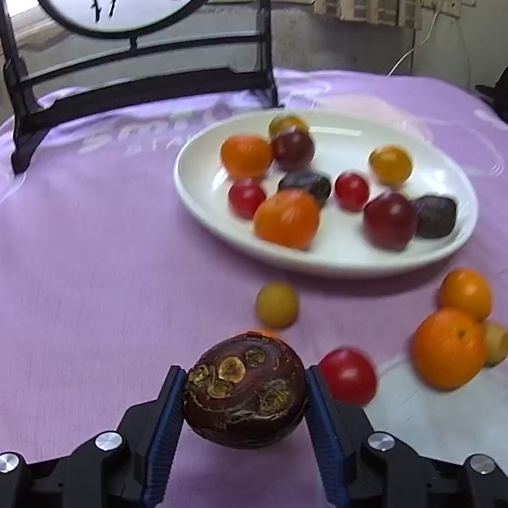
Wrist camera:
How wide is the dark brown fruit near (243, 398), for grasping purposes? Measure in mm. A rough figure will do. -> About 39 mm
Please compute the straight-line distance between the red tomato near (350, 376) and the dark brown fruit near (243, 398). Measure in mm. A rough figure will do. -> About 76 mm
